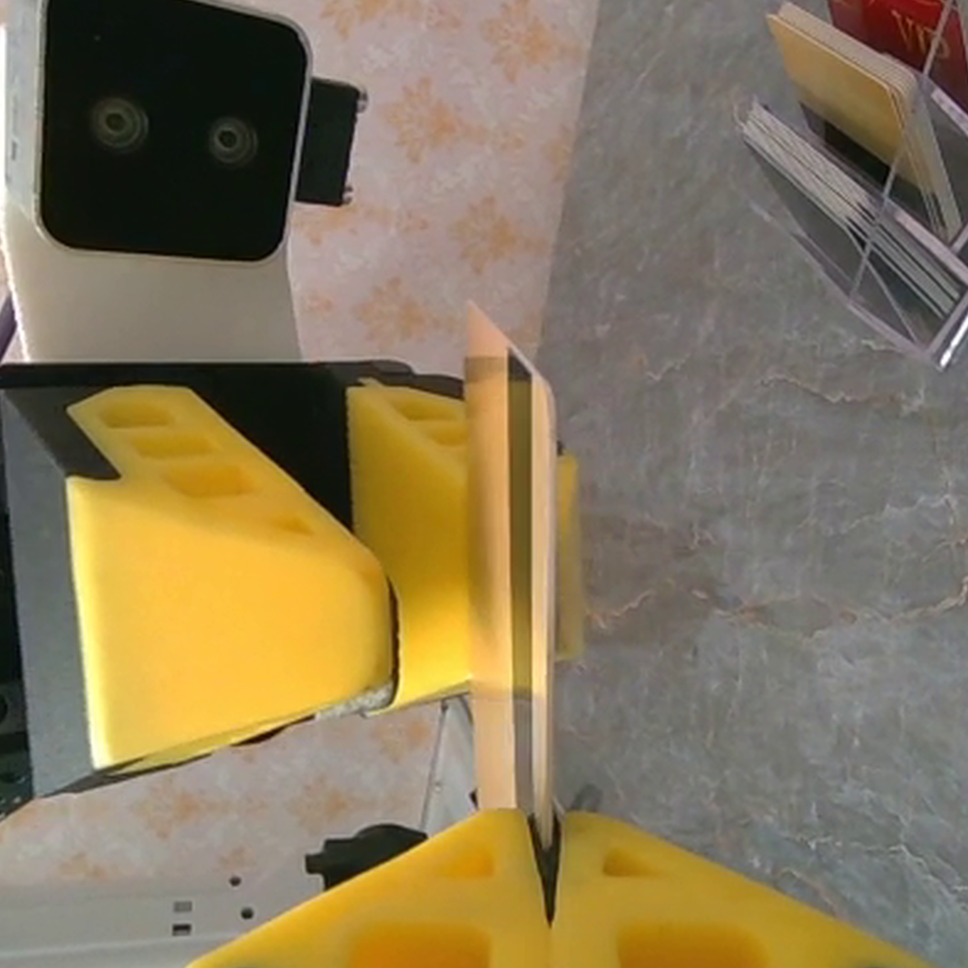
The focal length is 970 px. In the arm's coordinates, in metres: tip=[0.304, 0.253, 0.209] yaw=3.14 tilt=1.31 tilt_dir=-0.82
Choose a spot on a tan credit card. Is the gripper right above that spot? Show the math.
Tan credit card: pixel (516, 493)
Where the gripper would land: right of the picture
Offset right in the picture ≈ 0.014 m, after correcting for the viewing angle (in raw pixels, the point is left of the landing spot)
Offset up in the picture ≈ 0.032 m
Picture right, in the arm's axes = (cos(yaw), sin(yaw)) = (cos(3.14), sin(3.14)) = (-1.000, 0.002)
Picture up, in the arm's axes = (-sin(yaw), cos(yaw)) = (-0.002, -1.000)
Move = offset right × picture right + offset up × picture up = 0.014 × (-1.000, 0.002) + 0.032 × (-0.002, -1.000) = (-0.014, -0.032) m
Goal = tip + move = (0.304, 0.253) + (-0.014, -0.032) = (0.290, 0.221) m
Length of the move = √((-0.014)² + (-0.032)²) = 0.035 m
Lined up (within 0.02 m)? 0.035 ≥ 0.02, so no
